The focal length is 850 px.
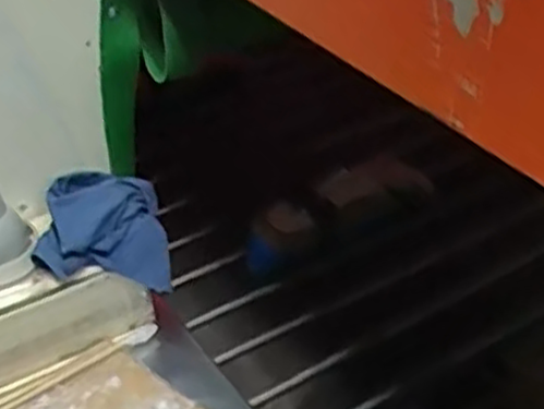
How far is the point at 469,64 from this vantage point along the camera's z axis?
1.357 ft

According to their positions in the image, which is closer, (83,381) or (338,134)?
(83,381)

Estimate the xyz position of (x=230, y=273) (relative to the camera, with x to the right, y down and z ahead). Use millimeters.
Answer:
(-46, 76, 946)

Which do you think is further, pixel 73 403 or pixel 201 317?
pixel 201 317

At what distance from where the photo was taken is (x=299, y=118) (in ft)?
4.093

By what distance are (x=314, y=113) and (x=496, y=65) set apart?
861 mm

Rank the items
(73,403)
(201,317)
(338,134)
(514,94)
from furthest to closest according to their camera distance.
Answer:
(338,134), (201,317), (73,403), (514,94)

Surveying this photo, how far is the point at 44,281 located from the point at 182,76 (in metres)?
0.380

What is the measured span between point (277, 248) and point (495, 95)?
551 millimetres

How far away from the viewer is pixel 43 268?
2.565 ft

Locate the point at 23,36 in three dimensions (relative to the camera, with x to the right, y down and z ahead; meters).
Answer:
(-0.239, -0.162, 0.813)

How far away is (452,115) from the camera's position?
1.433 ft

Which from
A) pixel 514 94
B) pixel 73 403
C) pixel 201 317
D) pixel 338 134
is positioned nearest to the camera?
pixel 514 94

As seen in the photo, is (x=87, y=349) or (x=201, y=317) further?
(x=201, y=317)

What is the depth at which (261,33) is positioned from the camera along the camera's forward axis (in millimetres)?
1105

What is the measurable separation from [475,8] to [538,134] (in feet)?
0.210

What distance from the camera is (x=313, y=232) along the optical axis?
3.153 feet

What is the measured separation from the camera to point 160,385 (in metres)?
0.771

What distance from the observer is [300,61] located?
1188 mm

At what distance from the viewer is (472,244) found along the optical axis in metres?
0.992

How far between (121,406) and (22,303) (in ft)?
0.422

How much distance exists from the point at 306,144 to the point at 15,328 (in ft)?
2.052

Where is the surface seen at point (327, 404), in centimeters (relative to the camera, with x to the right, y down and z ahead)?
(6.2, 22.2, 94.8)
